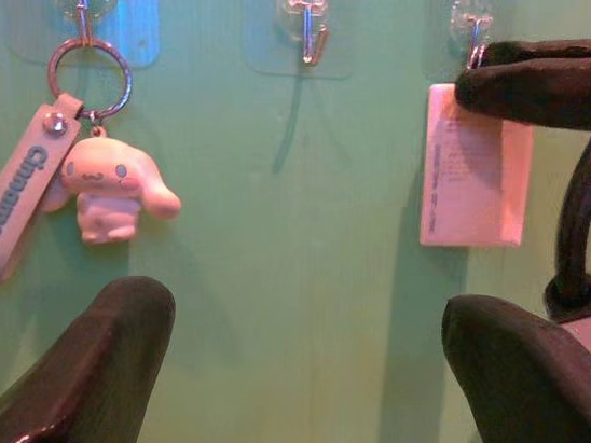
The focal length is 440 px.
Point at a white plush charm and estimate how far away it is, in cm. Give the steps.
Position in the image: (113, 178)
Edge pixels: (82, 235), (146, 154)
Size in pixels = √((146 − 82)² + (235 − 154)²) = 103 px
True size ≈ 3.7 cm
Distance = focal length × true size ÷ size in pixels = 440 × 3.7 ÷ 103 = 15.8 cm
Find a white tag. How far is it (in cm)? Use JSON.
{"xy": [478, 166], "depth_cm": 22.5}
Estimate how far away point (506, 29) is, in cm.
21.8
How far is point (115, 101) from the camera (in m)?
0.17
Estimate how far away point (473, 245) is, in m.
0.23
